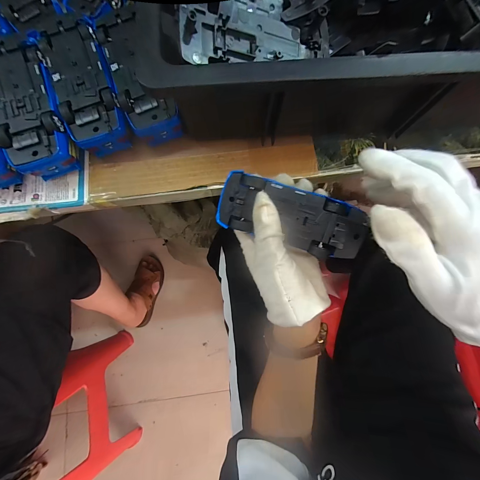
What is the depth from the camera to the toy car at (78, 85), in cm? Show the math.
Edges: (57, 15), (107, 155)
Real size parallel to the image plane ≈ 14.8 cm
Apparent size = √((107 − 57)² + (155 − 15)²) = 149 px
Focal length ≈ 240 px
Depth = focal length × real size ÷ apparent size = 240 × 14.8 ÷ 149 = 23.8 cm
